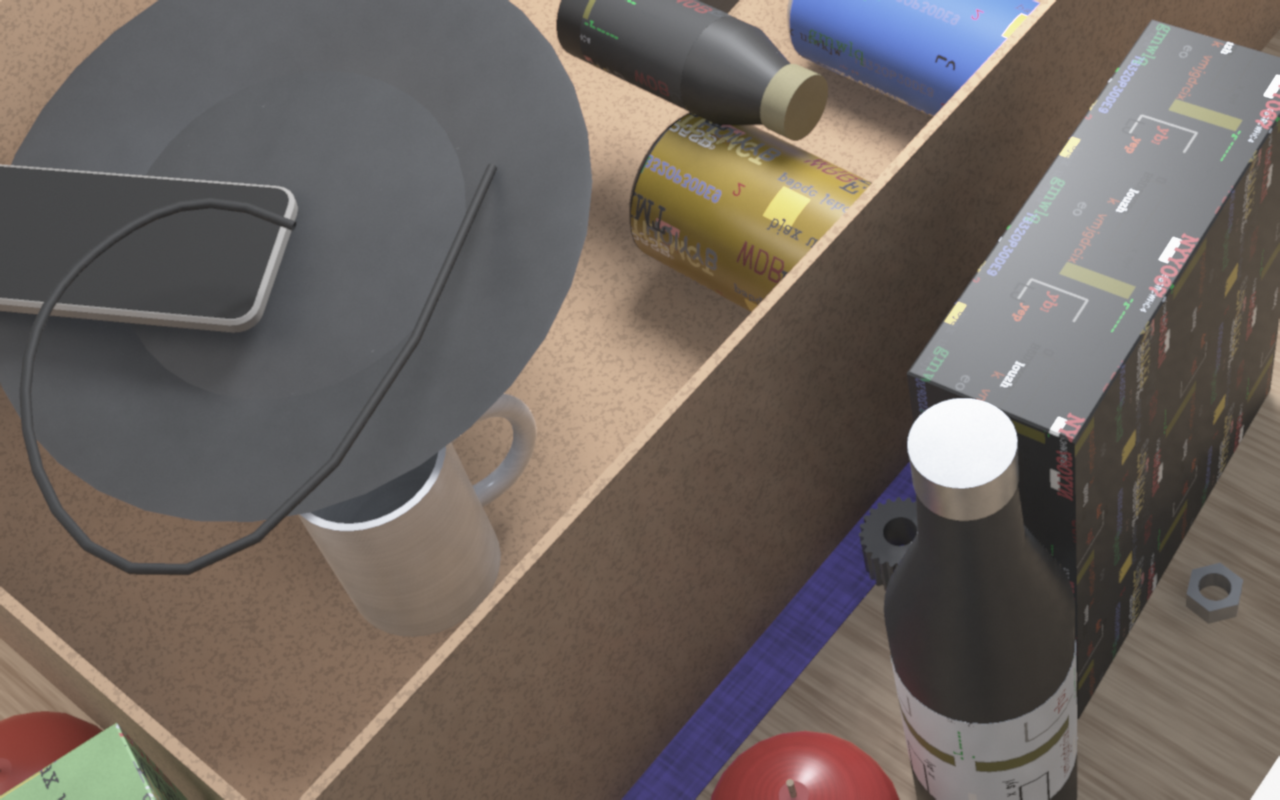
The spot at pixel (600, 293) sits 88.5 cm from the camera.
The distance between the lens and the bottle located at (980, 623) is 56.8 cm.
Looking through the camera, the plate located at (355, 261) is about 78.6 cm away.
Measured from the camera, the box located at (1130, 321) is 59.0 cm away.
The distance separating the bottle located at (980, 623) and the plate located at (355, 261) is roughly 33.4 cm.
